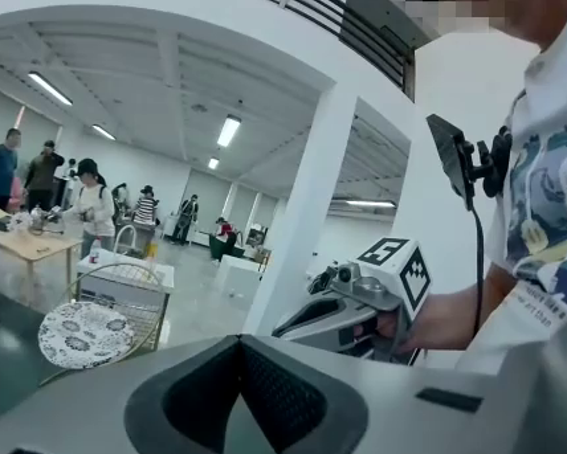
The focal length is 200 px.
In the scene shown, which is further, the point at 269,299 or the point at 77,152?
the point at 77,152

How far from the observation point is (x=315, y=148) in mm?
1505

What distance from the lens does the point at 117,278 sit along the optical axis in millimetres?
1016

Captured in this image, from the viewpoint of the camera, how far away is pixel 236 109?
2.556 metres

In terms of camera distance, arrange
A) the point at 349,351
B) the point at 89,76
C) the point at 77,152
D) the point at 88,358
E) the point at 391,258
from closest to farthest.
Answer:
the point at 349,351, the point at 391,258, the point at 88,358, the point at 89,76, the point at 77,152

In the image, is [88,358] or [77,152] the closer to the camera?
[88,358]

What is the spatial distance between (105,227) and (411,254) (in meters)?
2.335

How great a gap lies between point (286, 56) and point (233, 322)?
307.0 centimetres

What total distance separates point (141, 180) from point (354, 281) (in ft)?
18.373

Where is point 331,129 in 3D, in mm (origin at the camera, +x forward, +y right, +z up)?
(1484, 386, 740)

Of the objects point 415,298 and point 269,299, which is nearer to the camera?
point 415,298

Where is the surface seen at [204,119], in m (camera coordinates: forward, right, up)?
(3.148, -1.311, 1.943)

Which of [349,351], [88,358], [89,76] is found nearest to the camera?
[349,351]

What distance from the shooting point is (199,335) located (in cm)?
198.2

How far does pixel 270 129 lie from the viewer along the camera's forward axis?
121.70 inches

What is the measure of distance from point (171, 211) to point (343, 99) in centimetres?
463.9

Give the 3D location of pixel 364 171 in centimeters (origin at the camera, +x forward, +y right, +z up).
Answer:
(358.6, 147.7, 99.1)

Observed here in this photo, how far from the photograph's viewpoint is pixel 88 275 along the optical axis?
0.913 meters

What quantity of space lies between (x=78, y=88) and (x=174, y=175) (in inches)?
115.51

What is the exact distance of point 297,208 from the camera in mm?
1486

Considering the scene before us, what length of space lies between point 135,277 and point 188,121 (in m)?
3.301

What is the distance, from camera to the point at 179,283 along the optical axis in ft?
10.054

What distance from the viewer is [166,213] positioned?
180.86 inches
